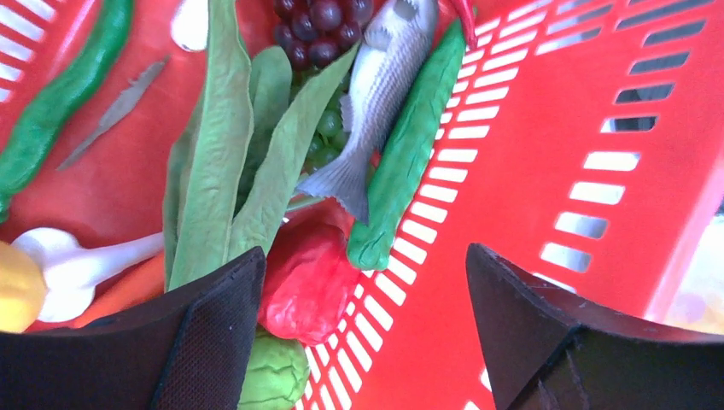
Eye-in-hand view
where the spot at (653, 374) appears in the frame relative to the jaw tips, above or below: Below.
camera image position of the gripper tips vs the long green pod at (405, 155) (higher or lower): Lower.
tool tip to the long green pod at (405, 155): 14 cm.
